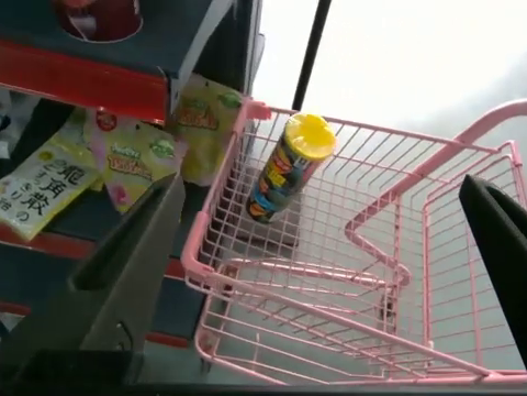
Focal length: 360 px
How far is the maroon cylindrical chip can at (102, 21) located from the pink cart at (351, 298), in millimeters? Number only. 1062
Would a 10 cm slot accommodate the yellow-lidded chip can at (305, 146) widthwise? Yes
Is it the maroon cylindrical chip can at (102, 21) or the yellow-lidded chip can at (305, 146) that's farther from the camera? yellow-lidded chip can
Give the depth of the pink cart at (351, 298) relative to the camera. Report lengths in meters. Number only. 1.174
